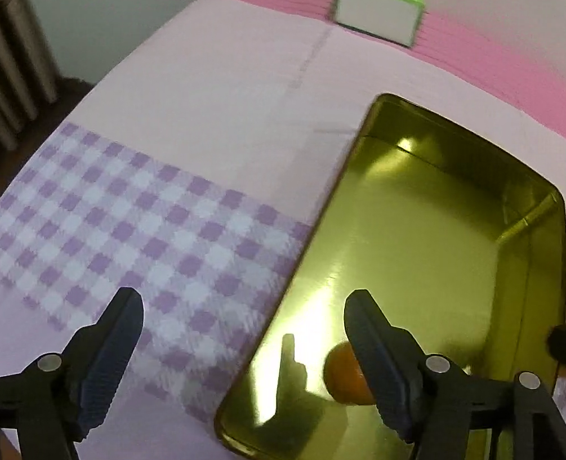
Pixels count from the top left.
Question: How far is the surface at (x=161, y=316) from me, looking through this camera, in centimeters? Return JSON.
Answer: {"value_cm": 18.9}

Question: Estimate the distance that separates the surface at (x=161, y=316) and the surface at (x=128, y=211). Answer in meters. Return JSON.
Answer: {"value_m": 0.075}

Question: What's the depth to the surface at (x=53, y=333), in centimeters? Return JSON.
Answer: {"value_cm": 17.2}

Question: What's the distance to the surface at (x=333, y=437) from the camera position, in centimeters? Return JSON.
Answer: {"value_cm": 17.0}

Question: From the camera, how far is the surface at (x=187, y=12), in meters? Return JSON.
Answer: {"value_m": 0.328}

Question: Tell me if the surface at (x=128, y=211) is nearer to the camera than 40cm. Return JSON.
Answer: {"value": true}

